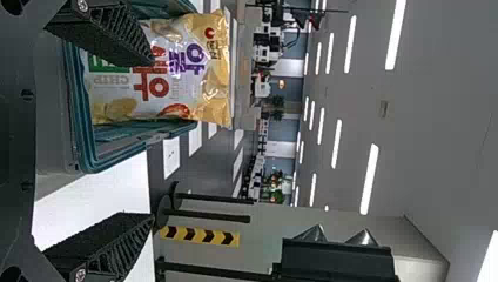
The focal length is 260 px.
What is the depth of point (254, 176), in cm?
1051.3
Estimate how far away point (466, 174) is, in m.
2.14
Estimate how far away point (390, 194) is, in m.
3.42
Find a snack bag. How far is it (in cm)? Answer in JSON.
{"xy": [176, 88], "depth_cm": 38.0}
